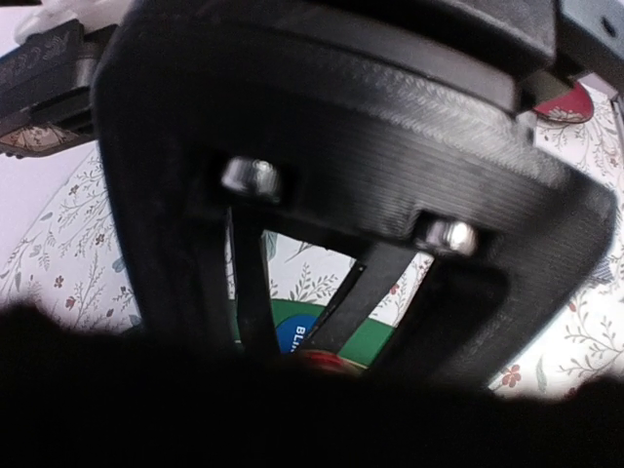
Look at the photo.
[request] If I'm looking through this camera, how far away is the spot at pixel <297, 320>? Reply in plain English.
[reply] It's 9.8 inches away.
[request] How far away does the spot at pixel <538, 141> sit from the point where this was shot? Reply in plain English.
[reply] Close to 12.6 inches.
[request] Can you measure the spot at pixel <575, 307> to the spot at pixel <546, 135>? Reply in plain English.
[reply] roughly 8.6 inches
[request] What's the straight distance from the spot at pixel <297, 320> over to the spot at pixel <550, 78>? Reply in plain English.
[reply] That's roughly 9.3 inches.
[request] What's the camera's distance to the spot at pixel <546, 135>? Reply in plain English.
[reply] The camera is 12.8 inches from the spot at pixel <546, 135>.
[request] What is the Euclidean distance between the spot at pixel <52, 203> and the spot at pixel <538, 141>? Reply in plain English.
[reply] The distance is about 25.5 inches.
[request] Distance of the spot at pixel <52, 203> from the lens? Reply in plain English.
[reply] Close to 15.0 inches.
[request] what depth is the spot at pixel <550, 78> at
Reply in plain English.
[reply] The spot at pixel <550, 78> sits about 1.3 inches away.
